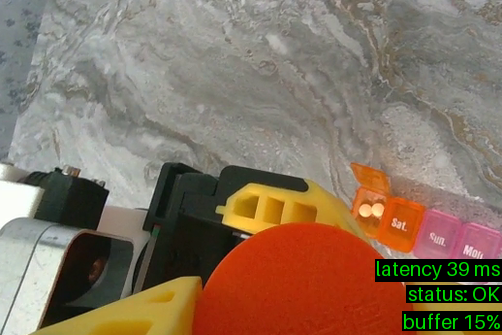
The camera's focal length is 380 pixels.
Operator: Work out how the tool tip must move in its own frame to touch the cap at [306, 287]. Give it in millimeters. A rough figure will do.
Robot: right: 1 / up: 10 / back: 8
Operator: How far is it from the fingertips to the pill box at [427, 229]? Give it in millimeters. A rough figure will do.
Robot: 222
